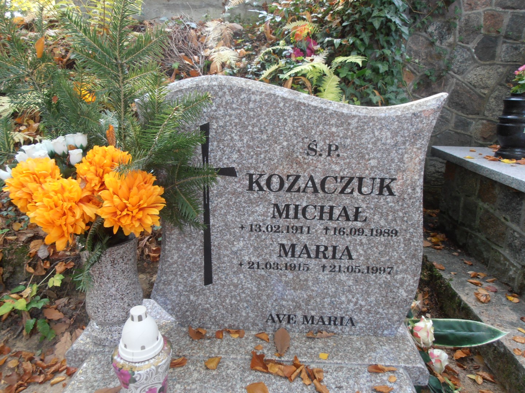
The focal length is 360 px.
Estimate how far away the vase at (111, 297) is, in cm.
91.5
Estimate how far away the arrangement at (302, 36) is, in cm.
176.0
